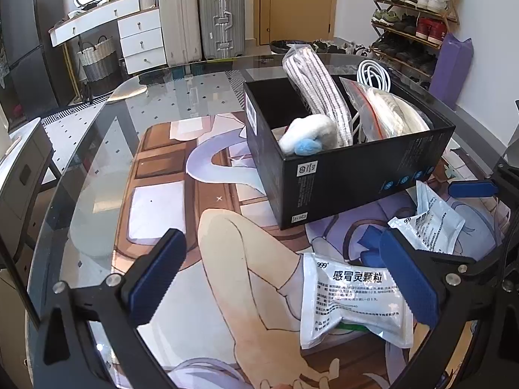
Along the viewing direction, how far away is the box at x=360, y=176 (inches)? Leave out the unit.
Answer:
6.5
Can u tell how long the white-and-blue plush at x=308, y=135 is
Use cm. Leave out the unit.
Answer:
3.8
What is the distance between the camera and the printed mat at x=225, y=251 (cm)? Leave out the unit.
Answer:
16.0
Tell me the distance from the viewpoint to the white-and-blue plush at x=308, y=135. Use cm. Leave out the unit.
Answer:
13.6
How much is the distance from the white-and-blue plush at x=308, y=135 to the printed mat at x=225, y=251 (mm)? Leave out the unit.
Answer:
104
